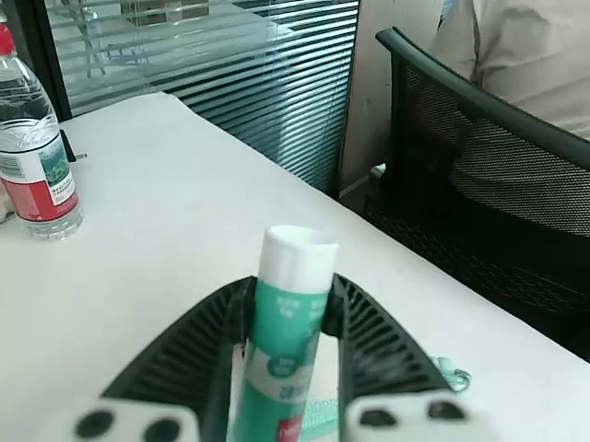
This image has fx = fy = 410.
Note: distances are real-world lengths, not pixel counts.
Operator: How distant is the spot at (379, 398) from the spot at (126, 154)?
Robot: ~57.3 cm
Operator: Need depth of the spot at (379, 398) from the camera.
Robot: ~8.3 cm
Operator: Is the camera more than 20 cm away from the spot at (257, 192)? Return a boolean.
Robot: true
Operator: Quick one: depth of the spot at (130, 341)?
Robot: ~38.6 cm
Operator: Estimate the real-world distance between the spot at (79, 323) and the spot at (130, 341).
Robot: ~5.2 cm
